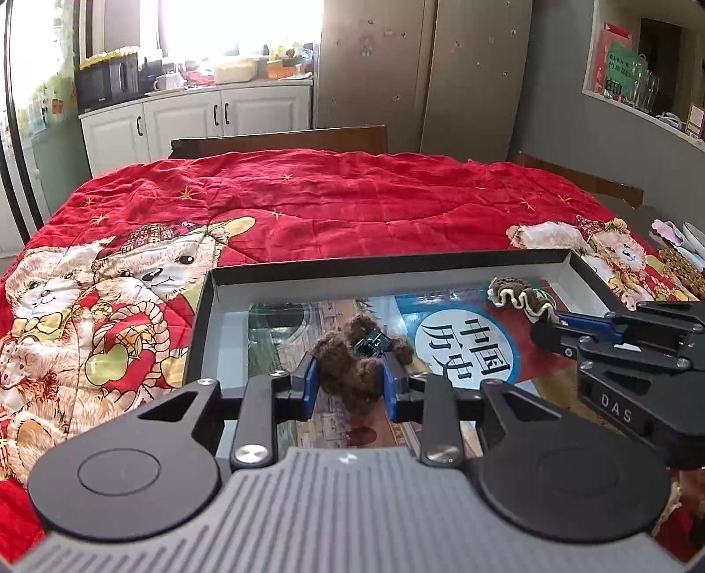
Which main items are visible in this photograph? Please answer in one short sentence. A red patterned cloth, a black-rimmed tray, fuzzy brown items, robotic grippers and white cabinets are visible.
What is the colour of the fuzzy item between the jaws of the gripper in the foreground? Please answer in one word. Brown
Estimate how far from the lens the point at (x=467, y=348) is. Maybe 8.2 inches.
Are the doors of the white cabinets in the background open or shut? They are shut.
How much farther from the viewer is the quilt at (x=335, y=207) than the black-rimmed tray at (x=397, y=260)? Around 5.1 inches, I think.
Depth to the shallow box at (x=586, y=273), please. That's 9.7 inches.
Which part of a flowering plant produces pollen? The anther of the stamen
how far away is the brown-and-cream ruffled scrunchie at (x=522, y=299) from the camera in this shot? 8.8 inches or so.
